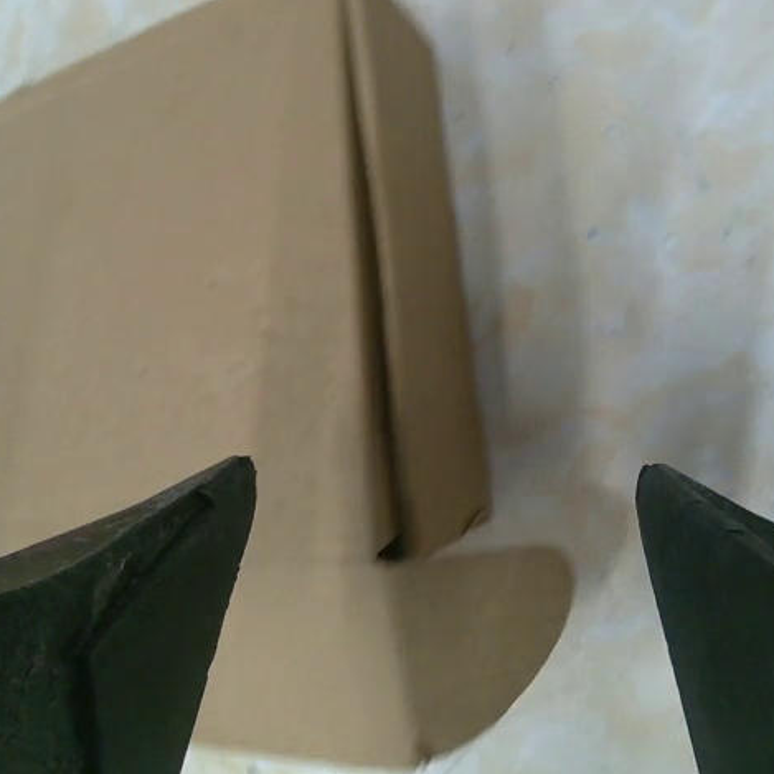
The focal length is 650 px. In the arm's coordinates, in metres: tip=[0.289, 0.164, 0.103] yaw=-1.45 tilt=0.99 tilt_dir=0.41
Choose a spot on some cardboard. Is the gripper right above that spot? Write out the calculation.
Cardboard: at (193, 258)
Going straight down, the gripper lands at: (540, 465)
Offset right in the image ≈ -0.094 m
Offset up in the image ≈ 0.067 m
Image right, in the arm's axes = (cos(yaw), sin(yaw)) = (cos(-1.45), sin(-1.45)) = (0.121, -0.993)
Image up, in the arm's axes = (-sin(yaw), cos(yaw)) = (0.993, 0.121)
Move = offset right × image right + offset up × image up = -0.094 × (0.121, -0.993) + 0.067 × (0.993, 0.121) = (0.055, 0.101) m
Goal = tip + move = (0.289, 0.164) + (0.055, 0.101) = (0.344, 0.265) m
Length of the move = √(0.055² + 0.101²) = 0.115 m
Lined up (within 0.02 m)? 0.115 ≥ 0.02, so no
